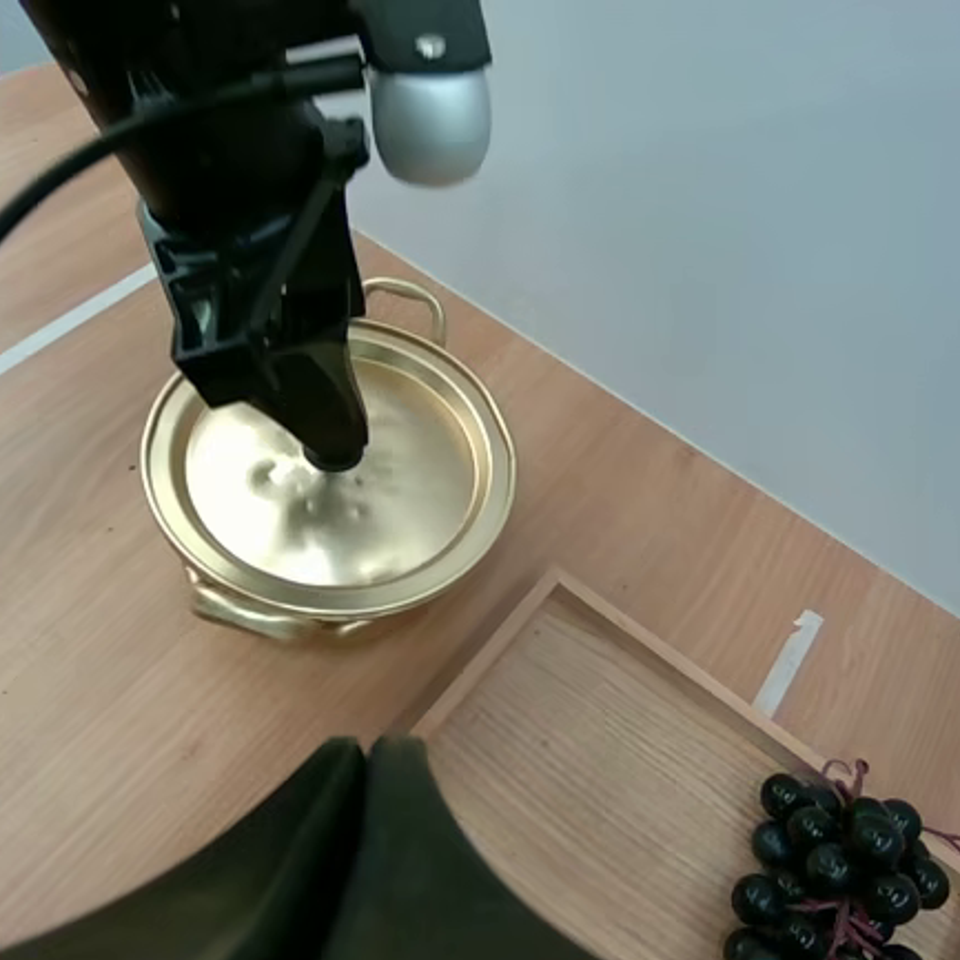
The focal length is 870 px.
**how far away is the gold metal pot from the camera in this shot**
36.8 centimetres

